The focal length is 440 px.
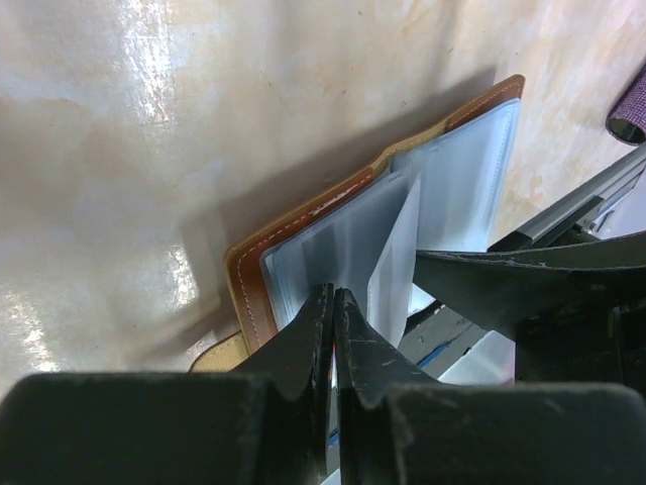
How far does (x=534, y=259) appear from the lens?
17.3cm

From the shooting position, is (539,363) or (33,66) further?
(539,363)

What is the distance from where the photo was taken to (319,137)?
0.142 m

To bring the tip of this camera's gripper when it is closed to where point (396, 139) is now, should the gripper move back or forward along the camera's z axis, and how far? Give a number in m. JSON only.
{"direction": "forward", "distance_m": 0.022}

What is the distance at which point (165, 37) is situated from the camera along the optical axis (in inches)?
3.69

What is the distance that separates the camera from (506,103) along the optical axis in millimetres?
187

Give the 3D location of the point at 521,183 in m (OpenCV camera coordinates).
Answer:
(0.139, -0.041, 0.301)

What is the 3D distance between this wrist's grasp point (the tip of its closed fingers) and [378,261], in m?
0.034

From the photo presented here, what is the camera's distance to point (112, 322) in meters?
0.124

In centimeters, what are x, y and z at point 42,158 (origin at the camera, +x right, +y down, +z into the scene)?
(-5.8, -1.7, 9.0)

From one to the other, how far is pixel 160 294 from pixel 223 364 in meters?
0.049

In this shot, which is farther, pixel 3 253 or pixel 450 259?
pixel 450 259

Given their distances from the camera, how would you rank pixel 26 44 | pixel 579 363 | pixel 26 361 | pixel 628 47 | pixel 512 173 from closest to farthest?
pixel 26 44 < pixel 26 361 < pixel 579 363 < pixel 512 173 < pixel 628 47

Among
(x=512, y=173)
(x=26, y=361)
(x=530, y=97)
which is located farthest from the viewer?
(x=512, y=173)

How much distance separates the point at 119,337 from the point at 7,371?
0.090 feet

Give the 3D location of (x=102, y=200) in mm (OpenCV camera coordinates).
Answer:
(-52, -10, 103)

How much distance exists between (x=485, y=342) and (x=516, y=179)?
242mm

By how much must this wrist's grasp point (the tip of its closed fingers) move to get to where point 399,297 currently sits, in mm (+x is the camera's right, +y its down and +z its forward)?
(30, 4, 39)

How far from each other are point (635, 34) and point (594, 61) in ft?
0.212

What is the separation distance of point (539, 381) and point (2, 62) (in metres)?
0.212

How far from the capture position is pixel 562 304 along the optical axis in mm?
180

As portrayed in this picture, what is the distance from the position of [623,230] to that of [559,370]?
0.658 meters

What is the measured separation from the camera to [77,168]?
0.313ft

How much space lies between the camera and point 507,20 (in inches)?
7.12

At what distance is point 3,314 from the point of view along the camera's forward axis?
0.333ft

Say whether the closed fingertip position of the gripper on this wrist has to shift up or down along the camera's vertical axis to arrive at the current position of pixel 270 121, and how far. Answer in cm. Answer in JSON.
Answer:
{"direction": "up", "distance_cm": 5.4}

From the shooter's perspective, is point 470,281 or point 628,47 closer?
point 470,281
